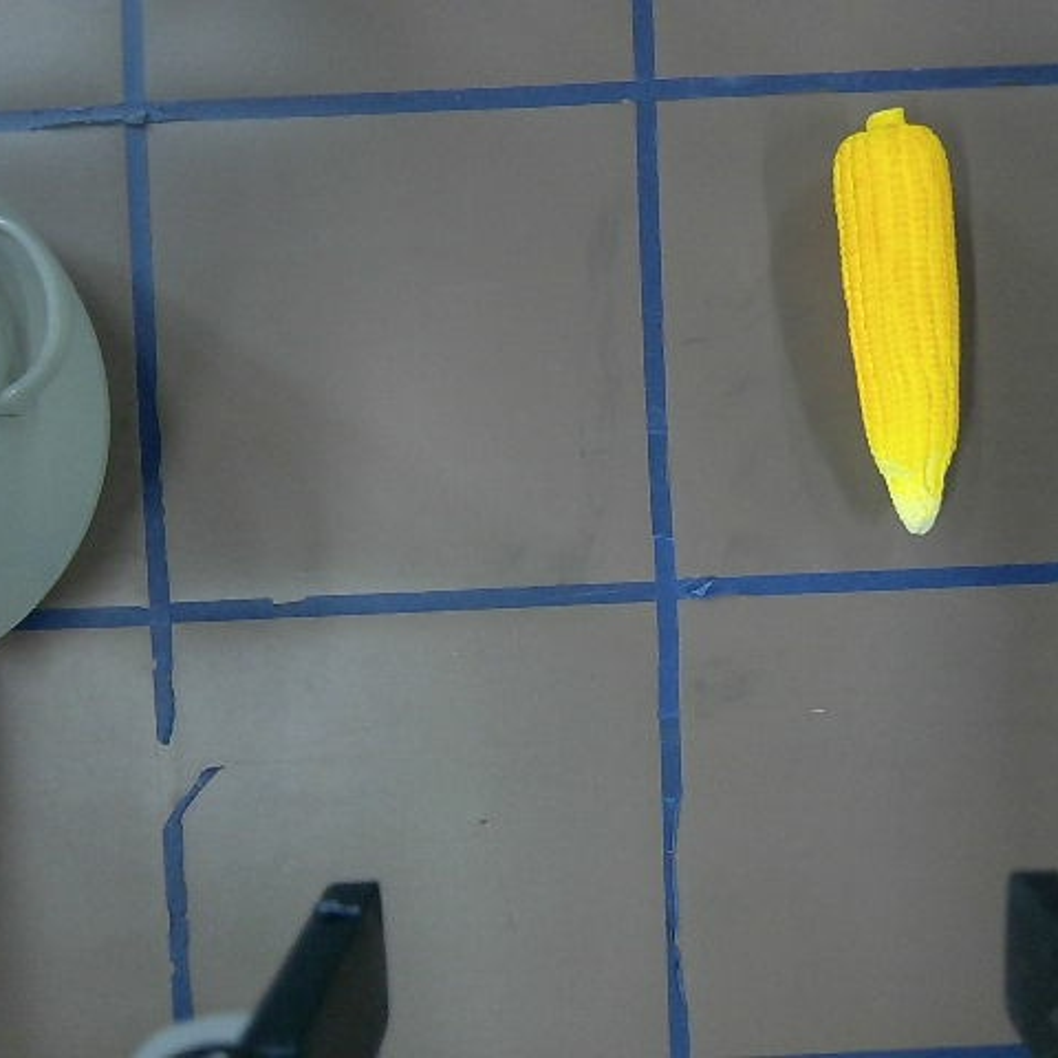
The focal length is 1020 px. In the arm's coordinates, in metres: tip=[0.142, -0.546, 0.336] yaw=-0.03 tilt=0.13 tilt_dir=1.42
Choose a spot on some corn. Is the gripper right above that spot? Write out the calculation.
Corn: pixel (889, 166)
Where the gripper would land: (634, 666)
Offset right in the image ≈ 0.113 m
Offset up in the image ≈ 0.220 m
Image right, in the arm's axes = (cos(yaw), sin(yaw)) = (cos(-0.03), sin(-0.03)) = (1.000, -0.030)
Image up, in the arm's axes = (-sin(yaw), cos(yaw)) = (0.030, 1.000)
Move = offset right × image right + offset up × image up = 0.113 × (1.000, -0.030) + 0.220 × (0.030, 1.000) = (0.120, 0.217) m
New position = tip + move = (0.142, -0.546) + (0.120, 0.217) = (0.262, -0.329) m
Distance to move = √(0.120² + 0.217²) = 0.248 m
Lined up (within 0.02 m)? 0.248 ≥ 0.02, so no
